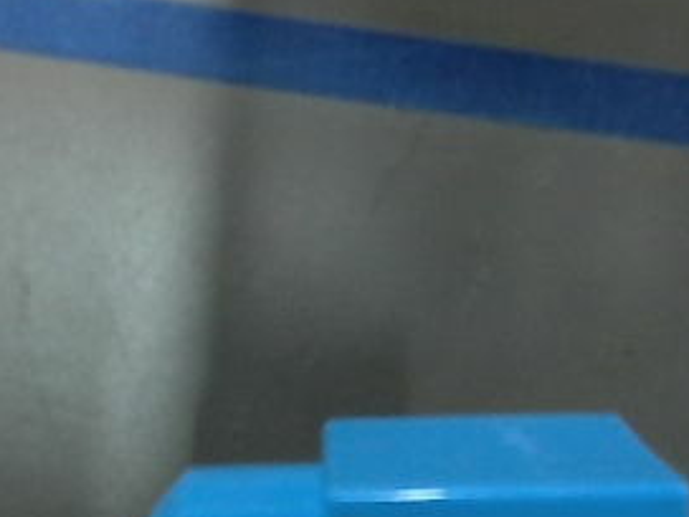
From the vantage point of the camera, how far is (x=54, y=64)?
17.6 cm

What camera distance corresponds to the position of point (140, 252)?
179 millimetres

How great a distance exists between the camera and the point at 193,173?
0.179 m

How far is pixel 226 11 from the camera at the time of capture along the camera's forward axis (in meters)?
0.177

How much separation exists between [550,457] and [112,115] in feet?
0.283

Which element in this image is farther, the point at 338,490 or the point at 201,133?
the point at 201,133

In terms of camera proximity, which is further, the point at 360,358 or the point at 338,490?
the point at 360,358

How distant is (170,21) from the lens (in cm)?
17.7

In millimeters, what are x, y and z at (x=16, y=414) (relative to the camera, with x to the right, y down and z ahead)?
(-51, 24, 180)

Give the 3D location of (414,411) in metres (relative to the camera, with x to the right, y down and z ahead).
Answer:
(0.011, 0.024, 0.183)

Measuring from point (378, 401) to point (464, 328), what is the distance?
0.018m

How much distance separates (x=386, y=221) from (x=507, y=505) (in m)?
0.068

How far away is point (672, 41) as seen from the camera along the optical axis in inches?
7.18

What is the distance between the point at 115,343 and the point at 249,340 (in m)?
0.021

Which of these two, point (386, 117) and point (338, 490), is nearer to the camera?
point (338, 490)

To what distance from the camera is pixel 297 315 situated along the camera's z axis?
18.1cm

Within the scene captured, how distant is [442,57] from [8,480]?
9.4 cm

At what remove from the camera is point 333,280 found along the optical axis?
0.594ft

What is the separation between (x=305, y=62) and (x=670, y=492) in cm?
8.7

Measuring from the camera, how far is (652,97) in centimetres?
18.2

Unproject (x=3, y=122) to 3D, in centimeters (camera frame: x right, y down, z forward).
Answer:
(-5.2, -2.1, 17.7)
